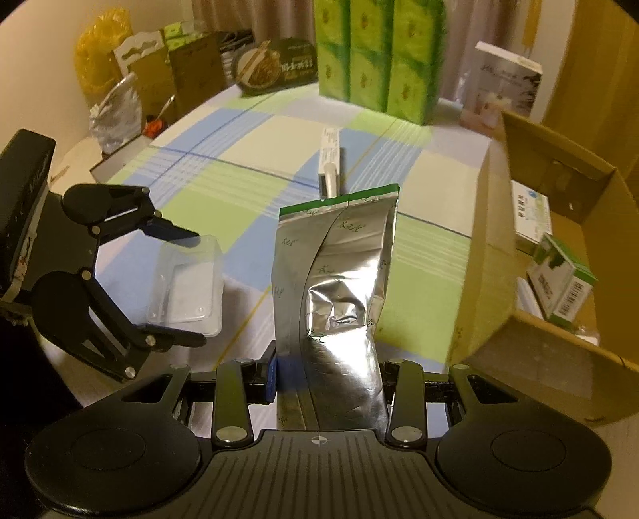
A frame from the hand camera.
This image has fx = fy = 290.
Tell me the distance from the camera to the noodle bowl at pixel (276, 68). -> about 0.543 m
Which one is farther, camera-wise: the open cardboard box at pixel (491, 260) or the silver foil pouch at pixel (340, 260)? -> the open cardboard box
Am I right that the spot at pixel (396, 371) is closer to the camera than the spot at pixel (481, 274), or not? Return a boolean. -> true
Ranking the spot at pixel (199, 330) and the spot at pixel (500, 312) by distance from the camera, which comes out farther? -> the spot at pixel (199, 330)
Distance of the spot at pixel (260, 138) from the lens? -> about 0.459 m
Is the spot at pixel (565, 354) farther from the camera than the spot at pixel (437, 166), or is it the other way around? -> the spot at pixel (437, 166)
